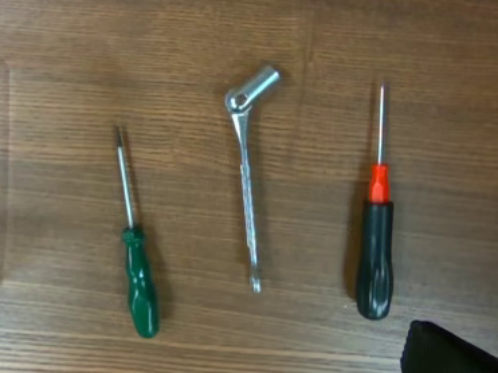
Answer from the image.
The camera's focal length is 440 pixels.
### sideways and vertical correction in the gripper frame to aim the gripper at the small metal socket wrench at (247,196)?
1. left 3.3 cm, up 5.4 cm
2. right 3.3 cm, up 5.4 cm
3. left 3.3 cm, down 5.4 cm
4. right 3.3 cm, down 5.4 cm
4.

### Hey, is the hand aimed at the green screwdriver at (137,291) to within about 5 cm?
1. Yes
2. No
2.

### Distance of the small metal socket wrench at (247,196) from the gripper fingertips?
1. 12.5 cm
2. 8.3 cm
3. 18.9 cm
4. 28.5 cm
3.

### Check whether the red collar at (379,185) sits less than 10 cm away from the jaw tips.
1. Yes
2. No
2.

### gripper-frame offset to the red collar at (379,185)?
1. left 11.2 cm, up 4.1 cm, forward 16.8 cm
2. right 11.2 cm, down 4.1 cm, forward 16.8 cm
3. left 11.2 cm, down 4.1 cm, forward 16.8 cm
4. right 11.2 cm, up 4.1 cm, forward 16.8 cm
2.

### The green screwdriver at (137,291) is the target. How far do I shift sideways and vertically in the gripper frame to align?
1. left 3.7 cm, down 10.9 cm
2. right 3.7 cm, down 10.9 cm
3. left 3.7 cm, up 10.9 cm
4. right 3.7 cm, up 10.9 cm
1.

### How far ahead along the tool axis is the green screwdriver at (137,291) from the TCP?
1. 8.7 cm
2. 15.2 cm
2.

